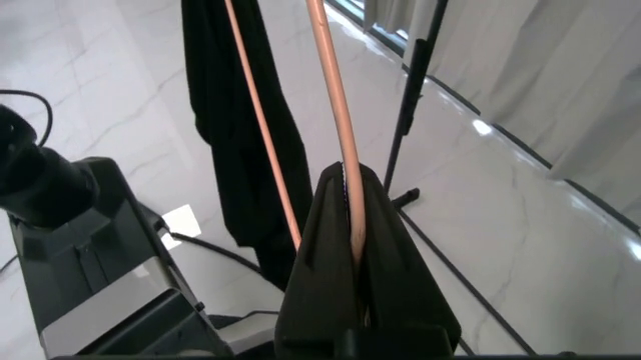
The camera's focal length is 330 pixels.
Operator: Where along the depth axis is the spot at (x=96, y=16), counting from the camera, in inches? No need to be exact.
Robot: 91 in
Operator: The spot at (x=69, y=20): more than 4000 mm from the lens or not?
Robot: no
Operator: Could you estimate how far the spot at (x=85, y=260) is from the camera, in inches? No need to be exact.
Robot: 16 in
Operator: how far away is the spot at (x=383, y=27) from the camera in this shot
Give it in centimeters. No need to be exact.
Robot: 203 cm
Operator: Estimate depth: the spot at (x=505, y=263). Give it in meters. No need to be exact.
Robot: 1.23 m
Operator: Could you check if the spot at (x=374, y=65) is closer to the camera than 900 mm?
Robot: no
